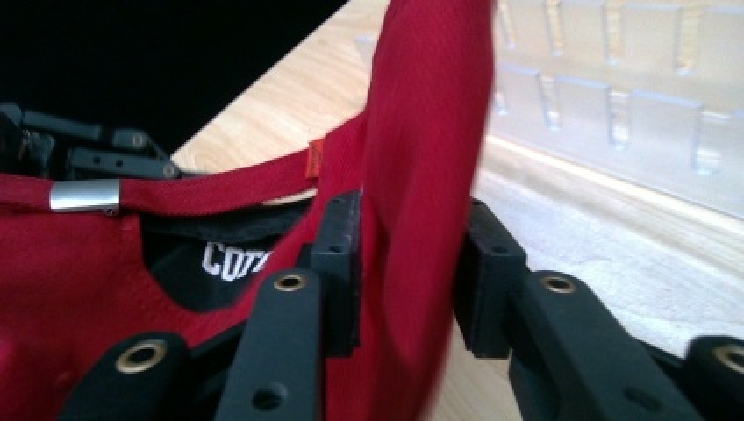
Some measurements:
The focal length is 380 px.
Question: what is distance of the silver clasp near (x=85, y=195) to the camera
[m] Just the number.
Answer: 0.159

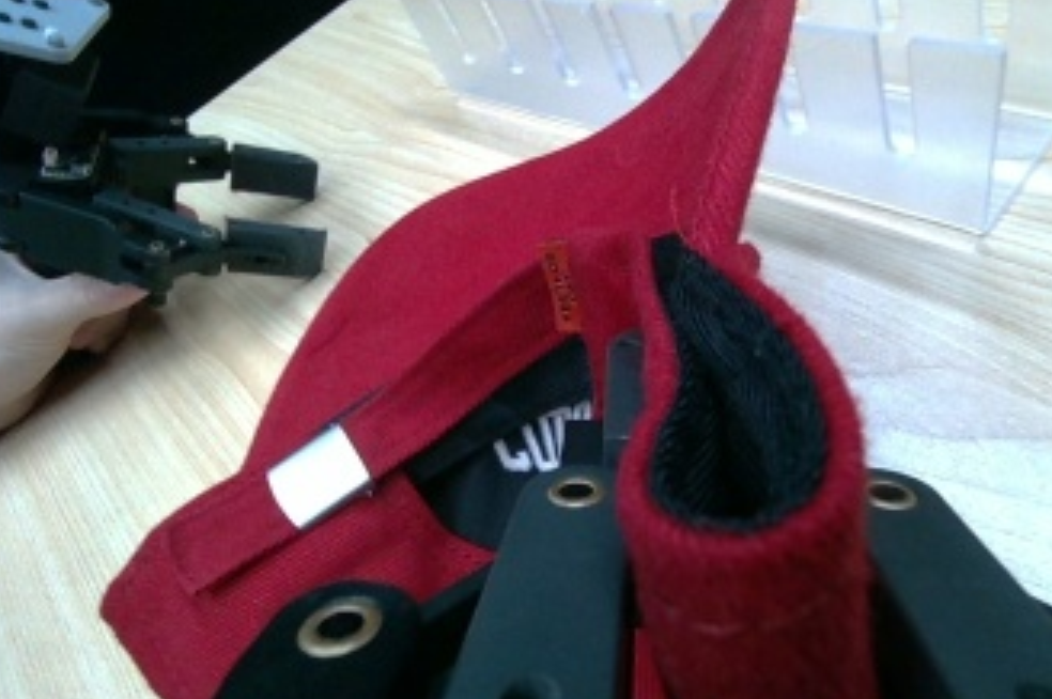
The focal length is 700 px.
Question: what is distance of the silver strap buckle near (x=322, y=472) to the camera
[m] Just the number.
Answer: 0.214

